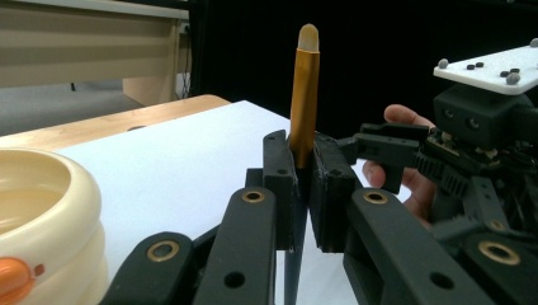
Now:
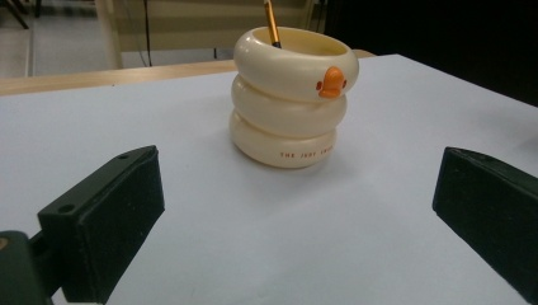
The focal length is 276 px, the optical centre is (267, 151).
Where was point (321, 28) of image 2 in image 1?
[191, 57]
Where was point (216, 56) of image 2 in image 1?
[74, 88]
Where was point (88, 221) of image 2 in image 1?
on the gripper
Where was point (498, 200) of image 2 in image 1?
on the gripper
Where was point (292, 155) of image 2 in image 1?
out of view
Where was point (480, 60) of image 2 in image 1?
[327, 91]
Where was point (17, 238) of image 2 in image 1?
on the gripper
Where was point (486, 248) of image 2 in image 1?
on the gripper
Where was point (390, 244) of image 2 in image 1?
out of view
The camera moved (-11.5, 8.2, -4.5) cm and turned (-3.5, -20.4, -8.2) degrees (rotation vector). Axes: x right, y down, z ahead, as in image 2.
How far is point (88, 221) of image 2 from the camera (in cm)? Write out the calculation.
In image 1: it moves with the camera, so can't triangulate
Estimated depth: about 5.8 cm
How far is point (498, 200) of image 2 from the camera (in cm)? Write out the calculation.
In image 1: it moves with the camera, so can't triangulate
Estimated depth: about 7.0 cm
